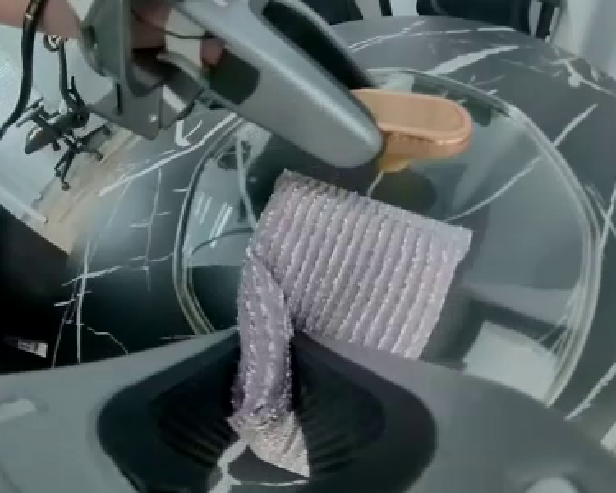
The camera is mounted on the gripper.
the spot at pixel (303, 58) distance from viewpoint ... 7.8 cm.
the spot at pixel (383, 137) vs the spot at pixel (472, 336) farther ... The spot at pixel (472, 336).
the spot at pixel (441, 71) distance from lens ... 22.5 cm.
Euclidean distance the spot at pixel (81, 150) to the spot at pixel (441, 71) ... 248.4 cm.
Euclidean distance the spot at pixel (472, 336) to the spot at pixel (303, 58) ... 16.1 cm.
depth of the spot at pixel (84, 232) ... 20.5 cm.
